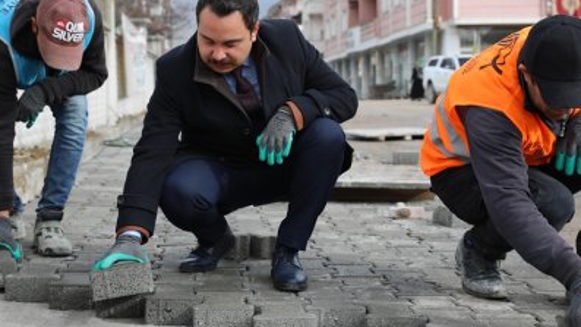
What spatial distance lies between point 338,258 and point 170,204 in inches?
39.0

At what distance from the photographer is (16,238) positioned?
15.6 ft

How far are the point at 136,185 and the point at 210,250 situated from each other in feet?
2.42

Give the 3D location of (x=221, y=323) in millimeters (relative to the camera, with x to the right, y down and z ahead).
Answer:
(-240, 557, 3288)

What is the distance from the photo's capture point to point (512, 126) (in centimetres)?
325

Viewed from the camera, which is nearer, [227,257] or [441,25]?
[227,257]

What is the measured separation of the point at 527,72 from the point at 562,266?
66 cm

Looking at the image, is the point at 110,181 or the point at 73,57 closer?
the point at 73,57

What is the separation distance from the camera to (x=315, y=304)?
3434 mm

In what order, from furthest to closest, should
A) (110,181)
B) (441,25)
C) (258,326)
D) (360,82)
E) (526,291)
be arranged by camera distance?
(360,82)
(441,25)
(110,181)
(526,291)
(258,326)

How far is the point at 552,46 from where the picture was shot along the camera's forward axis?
310 cm

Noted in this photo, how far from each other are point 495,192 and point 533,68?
433mm

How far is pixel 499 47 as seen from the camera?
355cm

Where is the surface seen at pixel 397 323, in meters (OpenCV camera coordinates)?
(0.36, 0.54, 3.20)

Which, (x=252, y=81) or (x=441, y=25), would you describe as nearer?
(x=252, y=81)

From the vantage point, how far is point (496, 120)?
323cm

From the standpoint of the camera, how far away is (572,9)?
22.8 meters

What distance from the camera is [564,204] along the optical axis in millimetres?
3595

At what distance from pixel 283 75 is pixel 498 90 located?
0.93 m

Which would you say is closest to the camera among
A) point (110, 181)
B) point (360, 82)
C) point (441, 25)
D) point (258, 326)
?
point (258, 326)

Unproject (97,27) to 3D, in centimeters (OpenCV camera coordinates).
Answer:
(-90, -63, 436)

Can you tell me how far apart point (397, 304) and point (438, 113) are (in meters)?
0.79

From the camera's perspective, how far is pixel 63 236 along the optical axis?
14.5 ft
